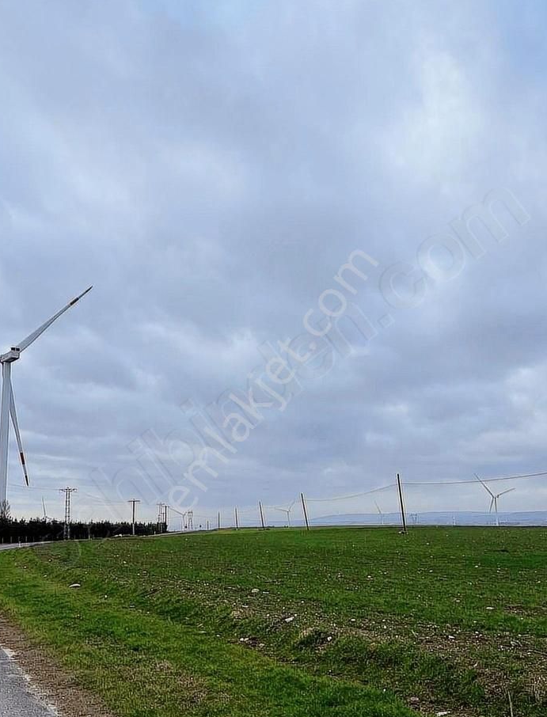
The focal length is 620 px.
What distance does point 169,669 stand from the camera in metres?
10.8

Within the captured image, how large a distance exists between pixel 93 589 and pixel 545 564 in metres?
18.7

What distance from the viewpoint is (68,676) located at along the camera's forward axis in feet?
35.5

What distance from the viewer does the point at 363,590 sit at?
60.4 feet

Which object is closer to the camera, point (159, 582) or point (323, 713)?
point (323, 713)

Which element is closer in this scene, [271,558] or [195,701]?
[195,701]

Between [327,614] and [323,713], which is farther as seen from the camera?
[327,614]

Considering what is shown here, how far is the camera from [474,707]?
8.33m

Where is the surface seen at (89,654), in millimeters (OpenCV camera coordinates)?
(-3671, 5969, 12221)

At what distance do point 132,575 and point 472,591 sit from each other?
45.6 feet

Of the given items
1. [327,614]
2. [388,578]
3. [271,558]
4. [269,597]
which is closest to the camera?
[327,614]

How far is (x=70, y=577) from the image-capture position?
26.8 m

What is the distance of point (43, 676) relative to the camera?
36.0 ft

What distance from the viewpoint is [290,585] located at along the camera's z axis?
20.4 metres

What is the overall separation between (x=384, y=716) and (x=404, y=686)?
4.73 feet

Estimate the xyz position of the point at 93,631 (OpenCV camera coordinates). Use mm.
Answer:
(-4247, 6516, 14478)

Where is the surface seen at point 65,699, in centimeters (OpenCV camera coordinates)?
(-322, 532, 942)

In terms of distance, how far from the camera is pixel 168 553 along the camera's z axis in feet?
135

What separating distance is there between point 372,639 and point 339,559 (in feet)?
67.8

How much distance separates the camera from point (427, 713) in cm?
813

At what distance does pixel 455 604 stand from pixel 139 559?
2415cm

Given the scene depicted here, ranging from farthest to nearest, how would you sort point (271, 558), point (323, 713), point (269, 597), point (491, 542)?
point (491, 542) → point (271, 558) → point (269, 597) → point (323, 713)

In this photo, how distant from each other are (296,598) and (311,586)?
2.90 metres
